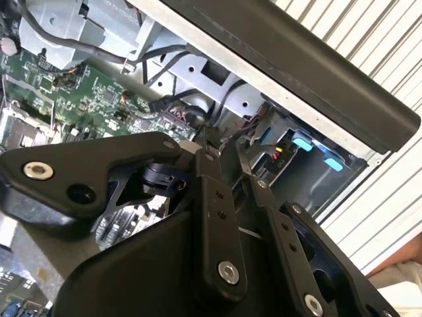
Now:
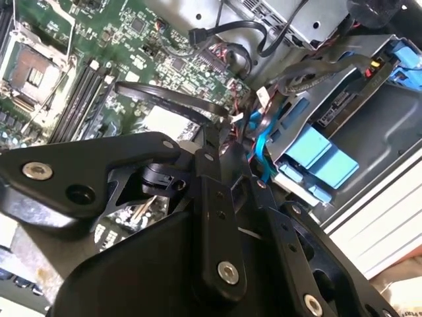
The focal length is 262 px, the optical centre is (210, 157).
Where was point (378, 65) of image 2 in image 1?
[281, 150]
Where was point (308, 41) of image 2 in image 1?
[241, 116]
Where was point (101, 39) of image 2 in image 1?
[79, 109]
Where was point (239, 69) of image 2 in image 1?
[199, 125]
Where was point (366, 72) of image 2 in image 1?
[274, 156]
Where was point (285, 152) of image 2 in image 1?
hidden
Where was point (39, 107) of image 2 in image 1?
hidden
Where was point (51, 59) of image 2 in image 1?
[38, 128]
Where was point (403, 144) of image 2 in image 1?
[319, 202]
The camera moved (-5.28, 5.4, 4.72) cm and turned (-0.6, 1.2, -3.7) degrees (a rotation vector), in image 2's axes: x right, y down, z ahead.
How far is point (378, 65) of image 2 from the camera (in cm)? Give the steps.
Match in image 1: (281, 150)
Lens distortion: small
With the camera's turn undone = (281, 150) rotated by (0.6, -1.2, 3.7) degrees = (276, 152)
Parallax in x = 276 - 378 = -102 px
Pixels from centre = 276 - 210 = 66 px
Depth = (focal length * move right - pixels from centre * move ahead) / parallax = (262 * (-5.28) - 66 * 4.72) / (-102) = (-1383.36 - 311.52) / (-102) = -1694.88 / (-102) = 16.6 cm
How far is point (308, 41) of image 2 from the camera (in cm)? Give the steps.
Match in image 1: (241, 116)
Lens distortion: small
With the camera's turn undone = (241, 116) rotated by (0.6, -1.2, 3.7) degrees = (238, 115)
Parallax in y = 115 - 41 = 74 px
Pixels from centre = 115 - 157 = -42 px
Depth = (focal length * move down - pixels from centre * move ahead) / parallax = (262 * 5.4 - (-42) * 4.72) / 74 = (1414.8 - (-198.24)) / 74 = 1613.04 / 74 = 21.8 cm
